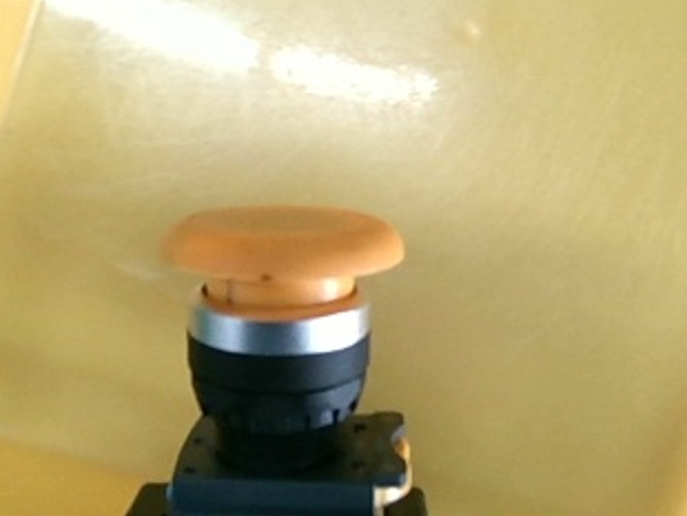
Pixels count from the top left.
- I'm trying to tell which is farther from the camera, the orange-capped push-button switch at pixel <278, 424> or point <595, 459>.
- It would be point <595, 459>.
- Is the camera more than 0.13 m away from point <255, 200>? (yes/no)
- yes
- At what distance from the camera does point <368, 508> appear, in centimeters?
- Looks like 13.3 cm.
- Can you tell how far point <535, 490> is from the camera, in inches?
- It's 9.8 in away.
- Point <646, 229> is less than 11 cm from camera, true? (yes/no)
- no
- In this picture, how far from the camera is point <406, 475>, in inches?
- 5.6 in or so.
